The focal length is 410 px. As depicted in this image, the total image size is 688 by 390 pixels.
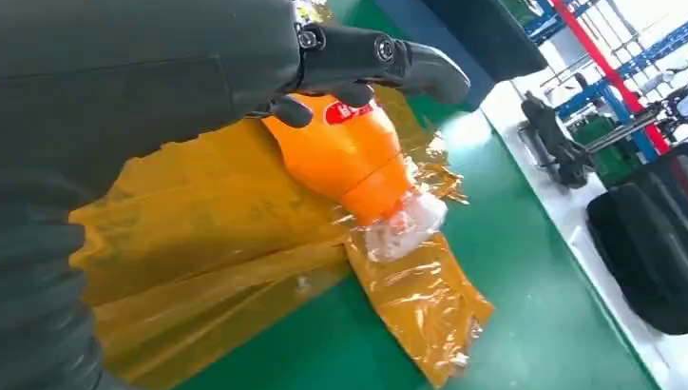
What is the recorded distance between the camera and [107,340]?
6.92 inches

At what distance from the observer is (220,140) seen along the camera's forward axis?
0.264 meters

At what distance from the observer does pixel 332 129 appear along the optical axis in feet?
0.814

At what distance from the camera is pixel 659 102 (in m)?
2.562
